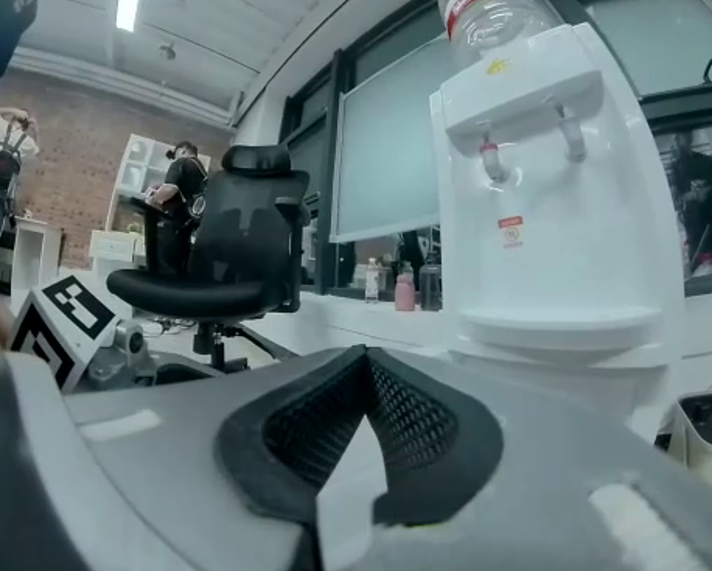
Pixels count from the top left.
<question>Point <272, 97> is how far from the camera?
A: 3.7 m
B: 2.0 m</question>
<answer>B: 2.0 m</answer>
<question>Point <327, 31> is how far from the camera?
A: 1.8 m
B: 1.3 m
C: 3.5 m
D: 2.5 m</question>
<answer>B: 1.3 m</answer>
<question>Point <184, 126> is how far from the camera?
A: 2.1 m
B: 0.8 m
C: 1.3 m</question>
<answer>A: 2.1 m</answer>
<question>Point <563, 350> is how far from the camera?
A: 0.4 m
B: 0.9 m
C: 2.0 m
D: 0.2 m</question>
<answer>D: 0.2 m</answer>
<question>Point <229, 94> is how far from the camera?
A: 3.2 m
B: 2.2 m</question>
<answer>B: 2.2 m</answer>
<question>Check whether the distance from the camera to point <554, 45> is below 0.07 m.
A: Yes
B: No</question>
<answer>B: No</answer>
